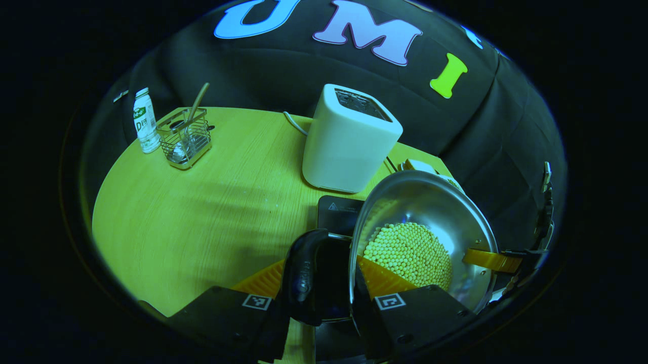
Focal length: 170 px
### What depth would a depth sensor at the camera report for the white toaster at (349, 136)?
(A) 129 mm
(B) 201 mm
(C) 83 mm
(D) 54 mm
(B) 201 mm

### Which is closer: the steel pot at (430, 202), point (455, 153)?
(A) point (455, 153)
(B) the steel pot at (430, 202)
(B) the steel pot at (430, 202)

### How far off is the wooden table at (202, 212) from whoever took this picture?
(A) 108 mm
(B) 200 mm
(B) 200 mm

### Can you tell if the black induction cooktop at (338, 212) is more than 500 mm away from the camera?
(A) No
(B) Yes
(A) No

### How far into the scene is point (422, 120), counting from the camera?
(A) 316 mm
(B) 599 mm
(B) 599 mm

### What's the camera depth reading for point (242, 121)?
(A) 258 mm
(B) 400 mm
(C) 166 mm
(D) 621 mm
(B) 400 mm

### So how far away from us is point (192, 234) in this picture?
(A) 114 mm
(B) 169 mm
(B) 169 mm

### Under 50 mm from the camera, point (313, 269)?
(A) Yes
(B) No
(B) No

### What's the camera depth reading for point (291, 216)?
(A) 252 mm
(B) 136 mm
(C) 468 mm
(A) 252 mm

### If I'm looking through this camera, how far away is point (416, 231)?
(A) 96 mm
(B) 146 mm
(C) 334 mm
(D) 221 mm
(D) 221 mm

